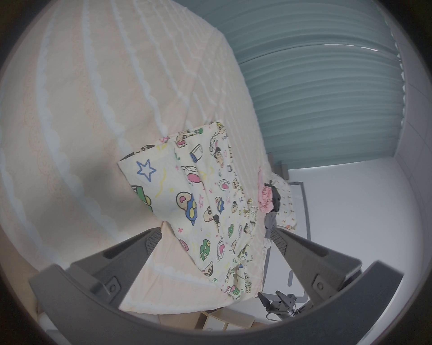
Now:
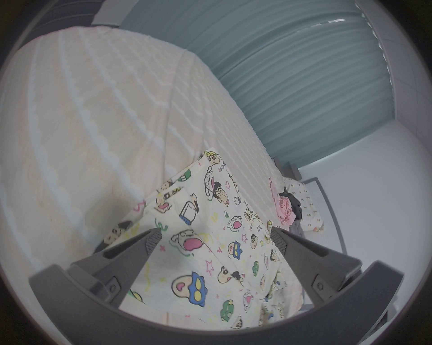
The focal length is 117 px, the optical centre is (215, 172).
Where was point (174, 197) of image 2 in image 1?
[190, 138]
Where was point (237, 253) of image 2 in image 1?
[220, 208]
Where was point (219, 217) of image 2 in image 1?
[214, 172]
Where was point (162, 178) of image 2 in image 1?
[182, 126]
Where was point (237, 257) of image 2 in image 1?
[220, 211]
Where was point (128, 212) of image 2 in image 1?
[155, 141]
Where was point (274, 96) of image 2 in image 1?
[286, 96]
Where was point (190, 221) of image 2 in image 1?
[197, 159]
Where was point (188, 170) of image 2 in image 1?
[201, 128]
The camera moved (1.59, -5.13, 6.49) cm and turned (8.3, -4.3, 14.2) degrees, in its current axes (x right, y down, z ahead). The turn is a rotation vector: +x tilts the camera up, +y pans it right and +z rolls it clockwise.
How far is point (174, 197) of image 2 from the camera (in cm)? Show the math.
In image 1: (190, 138)
Lens distortion: small
Without the rotation = (190, 138) rotated by (-8.3, 4.3, -14.2) degrees = (194, 162)
Disparity in y = 162 - 197 = -35 px
Pixels from centre = 162 - 172 = -10 px
Depth = (focal length × move down - pixels from centre × move ahead) / disparity = (117 × (-5.13) - (-10) × 6.49) / (-35) = (-600.21 - (-64.9)) / (-35) = -535.31 / (-35) = 15.3 cm
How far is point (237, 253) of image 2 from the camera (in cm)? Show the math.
In image 1: (220, 208)
Lens distortion: too large to triangulate
Depth ≈ 23.4 cm
